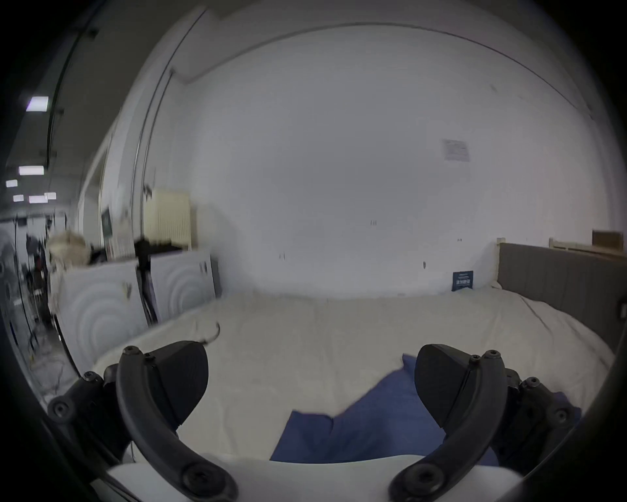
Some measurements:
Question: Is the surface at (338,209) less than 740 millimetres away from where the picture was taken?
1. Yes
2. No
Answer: 2

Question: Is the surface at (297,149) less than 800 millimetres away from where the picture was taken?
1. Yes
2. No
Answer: 2

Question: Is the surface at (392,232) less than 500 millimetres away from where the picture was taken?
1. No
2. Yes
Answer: 1

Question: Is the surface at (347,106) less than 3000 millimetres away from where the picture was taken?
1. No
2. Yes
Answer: 2

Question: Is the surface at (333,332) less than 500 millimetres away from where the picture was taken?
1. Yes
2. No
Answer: 2

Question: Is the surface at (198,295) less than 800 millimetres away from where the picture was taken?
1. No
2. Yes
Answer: 1

